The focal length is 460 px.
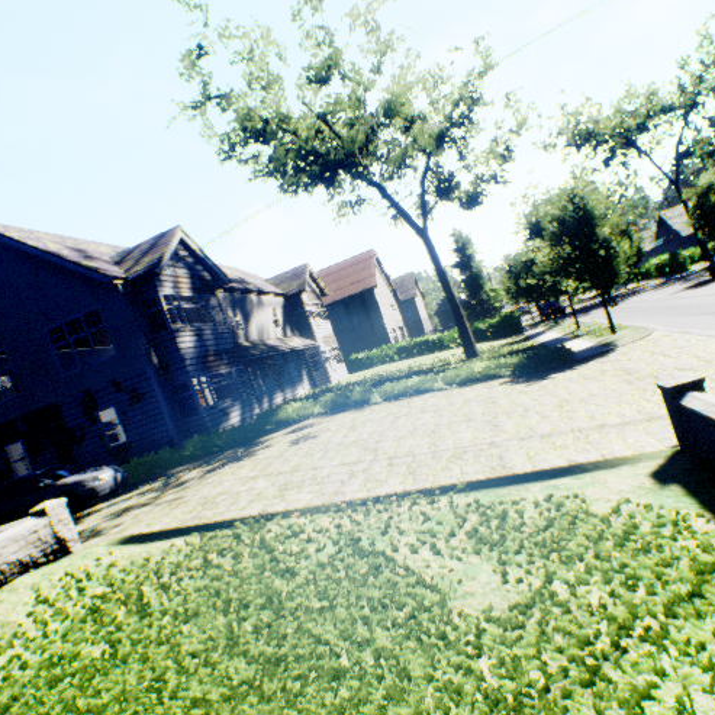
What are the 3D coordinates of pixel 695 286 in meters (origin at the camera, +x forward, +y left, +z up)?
(26.61, -19.91, 4.13)

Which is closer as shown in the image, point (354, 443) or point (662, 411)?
point (662, 411)

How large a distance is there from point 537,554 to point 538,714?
1817mm

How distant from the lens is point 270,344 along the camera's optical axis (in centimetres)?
2683

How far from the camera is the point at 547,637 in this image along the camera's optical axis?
3460 millimetres

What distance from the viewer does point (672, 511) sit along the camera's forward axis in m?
4.77

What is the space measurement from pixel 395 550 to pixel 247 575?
192 cm

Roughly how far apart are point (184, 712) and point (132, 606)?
8.07 ft

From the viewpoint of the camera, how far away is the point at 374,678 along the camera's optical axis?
3615 millimetres

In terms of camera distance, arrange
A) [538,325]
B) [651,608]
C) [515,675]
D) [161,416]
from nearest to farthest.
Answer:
[515,675]
[651,608]
[161,416]
[538,325]

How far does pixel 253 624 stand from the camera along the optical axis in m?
4.77

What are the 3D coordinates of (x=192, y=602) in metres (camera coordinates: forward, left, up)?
(5.60, 1.98, -2.97)

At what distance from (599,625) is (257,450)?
1176cm

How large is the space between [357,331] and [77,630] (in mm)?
40157

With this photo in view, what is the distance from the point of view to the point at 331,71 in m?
20.3

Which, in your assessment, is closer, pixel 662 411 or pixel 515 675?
pixel 515 675

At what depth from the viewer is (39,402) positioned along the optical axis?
1960 cm

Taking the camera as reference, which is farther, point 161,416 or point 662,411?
point 161,416

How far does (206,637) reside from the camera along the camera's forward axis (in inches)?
187

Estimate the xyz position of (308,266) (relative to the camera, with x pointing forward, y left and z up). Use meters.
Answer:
(34.22, 3.51, 6.59)

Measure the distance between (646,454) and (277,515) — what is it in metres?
5.75

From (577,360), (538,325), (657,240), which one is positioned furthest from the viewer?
(657,240)

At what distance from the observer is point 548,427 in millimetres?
8642
